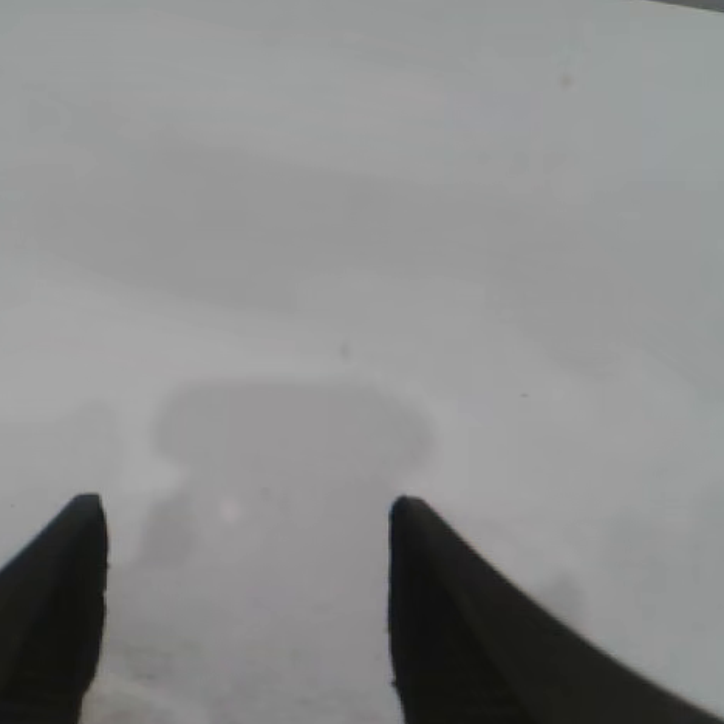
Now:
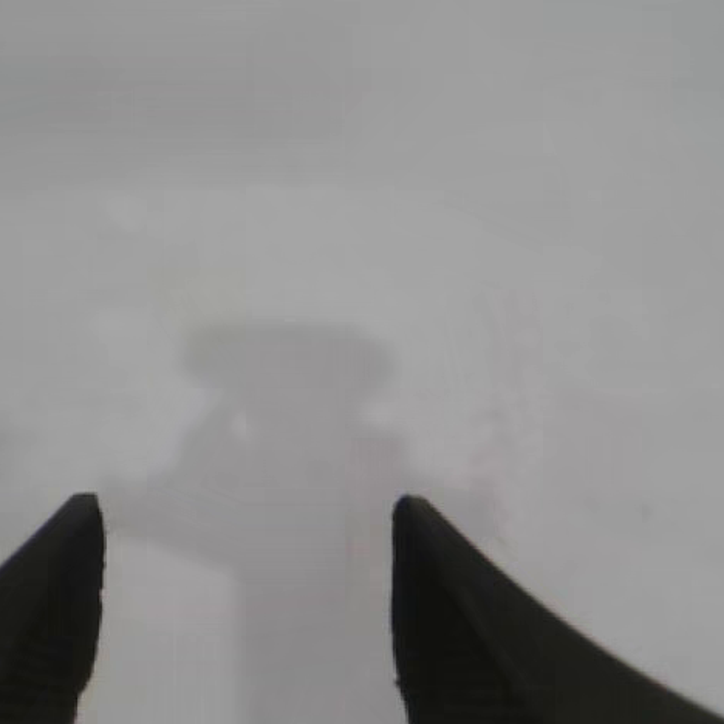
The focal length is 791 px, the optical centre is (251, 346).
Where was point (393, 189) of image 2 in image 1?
out of view
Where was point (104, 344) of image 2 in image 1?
hidden
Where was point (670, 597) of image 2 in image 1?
out of view
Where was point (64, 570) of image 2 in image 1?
on the gripper
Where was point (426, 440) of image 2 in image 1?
out of view
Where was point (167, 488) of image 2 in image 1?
out of view
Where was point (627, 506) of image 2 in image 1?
out of view
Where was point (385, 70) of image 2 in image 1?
out of view
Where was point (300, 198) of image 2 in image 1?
out of view
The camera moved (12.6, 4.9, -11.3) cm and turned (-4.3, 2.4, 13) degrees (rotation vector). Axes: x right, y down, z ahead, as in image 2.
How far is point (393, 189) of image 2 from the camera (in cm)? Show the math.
Match in image 1: out of view, so can't triangulate
Estimated depth ≈ 36.3 cm
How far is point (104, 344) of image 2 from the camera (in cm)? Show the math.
Match in image 1: hidden, so can't triangulate
Estimated depth ≈ 36.4 cm
